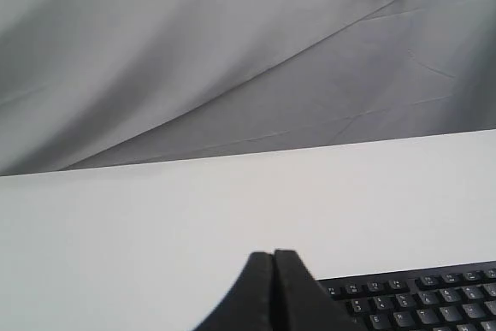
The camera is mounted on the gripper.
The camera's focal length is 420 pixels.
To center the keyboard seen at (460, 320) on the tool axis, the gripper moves 14.6 centimeters right and 14.0 centimeters down.
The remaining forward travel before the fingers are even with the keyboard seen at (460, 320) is 17.0 centimeters.
